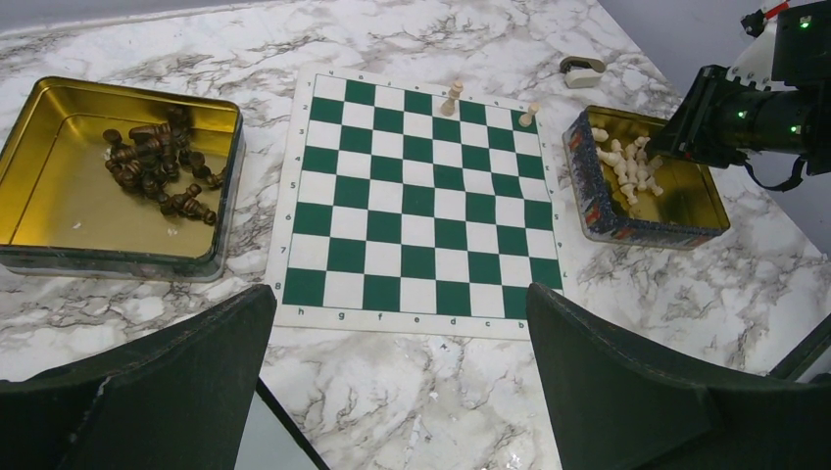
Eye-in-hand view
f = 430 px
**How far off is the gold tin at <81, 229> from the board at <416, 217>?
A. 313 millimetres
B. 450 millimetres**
A

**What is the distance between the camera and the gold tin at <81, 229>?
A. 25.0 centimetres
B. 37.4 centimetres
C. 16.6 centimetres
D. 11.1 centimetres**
B

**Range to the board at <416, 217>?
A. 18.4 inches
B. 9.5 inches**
A

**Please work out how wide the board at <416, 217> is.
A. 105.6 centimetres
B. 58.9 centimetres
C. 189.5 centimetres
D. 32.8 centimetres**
D

